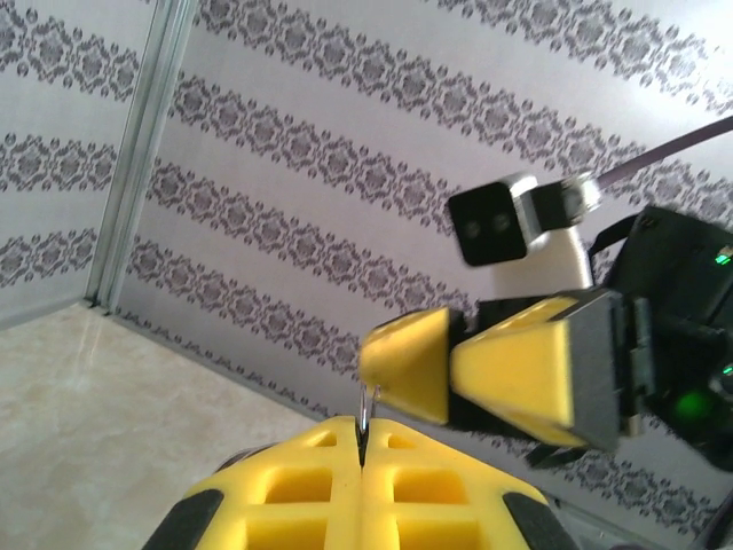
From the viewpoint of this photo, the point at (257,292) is 28.1 inches away.
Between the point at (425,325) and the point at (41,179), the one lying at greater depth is the point at (41,179).
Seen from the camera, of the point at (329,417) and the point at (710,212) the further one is the point at (329,417).
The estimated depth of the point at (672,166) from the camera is 22.4 inches.
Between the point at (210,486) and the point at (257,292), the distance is 26.1 inches.
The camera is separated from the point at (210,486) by 2.6 inches.
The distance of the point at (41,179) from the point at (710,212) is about 33.7 inches.
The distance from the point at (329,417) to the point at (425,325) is 22.3 inches.
